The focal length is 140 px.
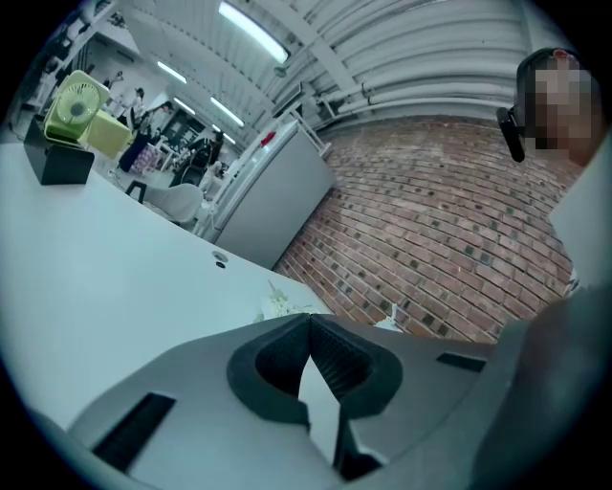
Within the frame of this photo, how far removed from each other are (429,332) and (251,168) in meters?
1.222

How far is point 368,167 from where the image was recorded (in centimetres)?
103.8

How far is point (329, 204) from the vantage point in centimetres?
114.5

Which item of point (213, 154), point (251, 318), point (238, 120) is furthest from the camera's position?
point (238, 120)

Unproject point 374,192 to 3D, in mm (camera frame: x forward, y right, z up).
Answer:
(905, 448, 344)

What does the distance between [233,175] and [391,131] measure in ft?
4.962

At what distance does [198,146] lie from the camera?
1707 mm

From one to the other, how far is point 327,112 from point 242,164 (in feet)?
4.871

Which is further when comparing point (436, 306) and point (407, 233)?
point (407, 233)

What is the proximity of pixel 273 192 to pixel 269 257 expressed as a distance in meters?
0.482

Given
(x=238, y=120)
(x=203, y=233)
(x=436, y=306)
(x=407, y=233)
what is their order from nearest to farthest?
(x=436, y=306)
(x=407, y=233)
(x=203, y=233)
(x=238, y=120)

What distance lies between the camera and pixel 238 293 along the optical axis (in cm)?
32.6

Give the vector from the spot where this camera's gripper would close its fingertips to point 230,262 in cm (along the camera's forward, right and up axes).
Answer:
(32.7, -26.1, -1.0)

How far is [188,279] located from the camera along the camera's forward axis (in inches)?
9.56

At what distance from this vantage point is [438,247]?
535 millimetres

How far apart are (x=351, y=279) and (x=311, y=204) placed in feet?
2.070

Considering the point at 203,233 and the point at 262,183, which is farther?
the point at 203,233

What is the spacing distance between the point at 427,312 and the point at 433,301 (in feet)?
0.164

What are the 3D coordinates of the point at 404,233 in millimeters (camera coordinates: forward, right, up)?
(675, 498, 54)

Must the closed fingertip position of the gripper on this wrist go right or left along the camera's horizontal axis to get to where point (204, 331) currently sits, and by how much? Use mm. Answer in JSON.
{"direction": "left", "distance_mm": 169}

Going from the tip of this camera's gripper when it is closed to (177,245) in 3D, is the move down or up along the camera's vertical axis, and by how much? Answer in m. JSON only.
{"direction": "up", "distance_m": 0.048}

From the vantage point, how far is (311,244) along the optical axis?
42.26 inches

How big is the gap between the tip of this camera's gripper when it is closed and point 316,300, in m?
0.569

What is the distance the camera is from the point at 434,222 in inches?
23.01

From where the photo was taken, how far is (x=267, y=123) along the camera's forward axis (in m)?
3.038

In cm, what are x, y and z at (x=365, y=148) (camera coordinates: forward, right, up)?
(116.7, 53.8, 89.0)

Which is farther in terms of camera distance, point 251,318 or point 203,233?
point 203,233
